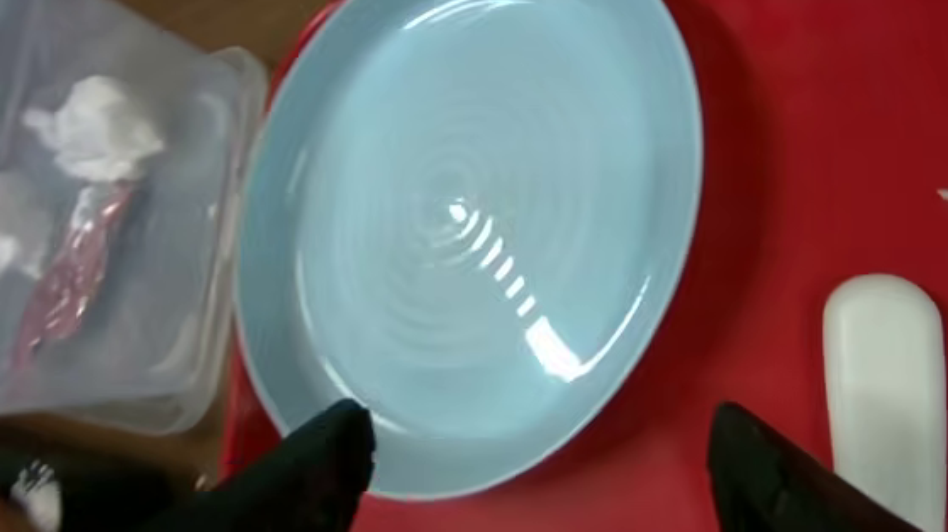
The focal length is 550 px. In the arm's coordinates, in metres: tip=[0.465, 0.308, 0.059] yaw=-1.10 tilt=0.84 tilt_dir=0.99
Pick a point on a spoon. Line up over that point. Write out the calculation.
Spoon: pixel (884, 371)
Where the gripper would land: (648, 411)
Offset right in the image ≈ 0.056 m
Offset up in the image ≈ 0.010 m
Image right, in the arm's axes = (cos(yaw), sin(yaw)) = (cos(-1.10), sin(-1.10)) = (0.454, -0.891)
Image up, in the arm's axes = (-sin(yaw), cos(yaw)) = (0.891, 0.454)
Move = offset right * image right + offset up * image up = 0.056 * (0.454, -0.891) + 0.010 * (0.891, 0.454) = (0.034, -0.045) m
Goal = tip + move = (0.465, 0.308) + (0.034, -0.045) = (0.499, 0.263) m
Distance to move = sqrt(0.034^2 + (-0.045)^2) = 0.056 m
Lined up before the move (within 0.02 m)? 0.056 >= 0.02, so no
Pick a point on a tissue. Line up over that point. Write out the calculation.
Tissue: pixel (94, 116)
Where the gripper would land: (648, 411)
Offset right in the image ≈ -0.287 m
Offset up in the image ≈ 0.143 m
Image right, in the arm's axes = (cos(yaw), sin(yaw)) = (cos(-1.10), sin(-1.10)) = (0.454, -0.891)
Image up, in the arm's axes = (-sin(yaw), cos(yaw)) = (0.891, 0.454)
Move = offset right * image right + offset up * image up = -0.287 * (0.454, -0.891) + 0.143 * (0.891, 0.454) = (-0.003, 0.321) m
Goal = tip + move = (0.465, 0.308) + (-0.003, 0.321) = (0.462, 0.629) m
Distance to move = sqrt((-0.003)^2 + 0.321^2) = 0.321 m
Lined up before the move (within 0.02 m)? 0.321 >= 0.02, so no
